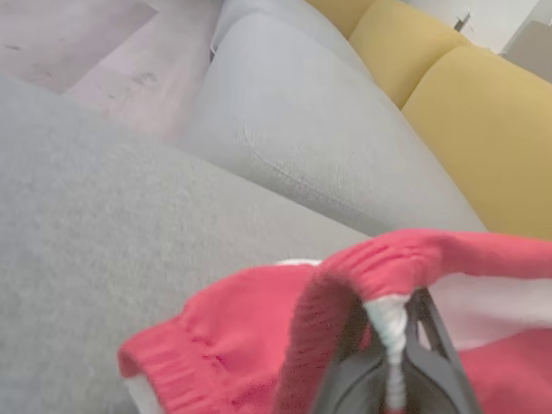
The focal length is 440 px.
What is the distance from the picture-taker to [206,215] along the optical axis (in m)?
0.308

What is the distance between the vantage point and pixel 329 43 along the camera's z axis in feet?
5.377

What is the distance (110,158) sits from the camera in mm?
316

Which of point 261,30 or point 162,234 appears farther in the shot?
point 261,30

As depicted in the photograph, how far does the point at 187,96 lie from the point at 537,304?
151.8 centimetres

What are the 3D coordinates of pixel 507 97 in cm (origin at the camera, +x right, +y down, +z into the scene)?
(58.3, -28.9, 106.4)

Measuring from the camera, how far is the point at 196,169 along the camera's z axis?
36.4cm

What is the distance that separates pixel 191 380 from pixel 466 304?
94mm

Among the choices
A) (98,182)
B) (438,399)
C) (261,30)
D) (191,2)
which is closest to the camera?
(438,399)

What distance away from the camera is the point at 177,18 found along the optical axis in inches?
89.80

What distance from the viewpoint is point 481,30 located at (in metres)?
1.934

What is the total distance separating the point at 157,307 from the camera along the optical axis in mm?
219

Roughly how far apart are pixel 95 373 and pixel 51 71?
3.944 feet

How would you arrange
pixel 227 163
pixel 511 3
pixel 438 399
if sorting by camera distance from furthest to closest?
pixel 511 3, pixel 227 163, pixel 438 399

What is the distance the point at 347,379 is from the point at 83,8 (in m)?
1.871

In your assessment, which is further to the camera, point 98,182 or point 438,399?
point 98,182

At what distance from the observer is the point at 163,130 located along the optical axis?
50.02 inches

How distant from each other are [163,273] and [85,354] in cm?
6.3

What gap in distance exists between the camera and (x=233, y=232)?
0.302 m

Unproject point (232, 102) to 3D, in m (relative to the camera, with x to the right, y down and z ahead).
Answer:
(-0.060, -0.156, 0.728)

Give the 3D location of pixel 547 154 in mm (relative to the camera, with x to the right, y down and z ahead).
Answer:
(559, -119, 841)

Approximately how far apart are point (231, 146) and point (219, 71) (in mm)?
473

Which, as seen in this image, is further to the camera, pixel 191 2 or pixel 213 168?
pixel 191 2
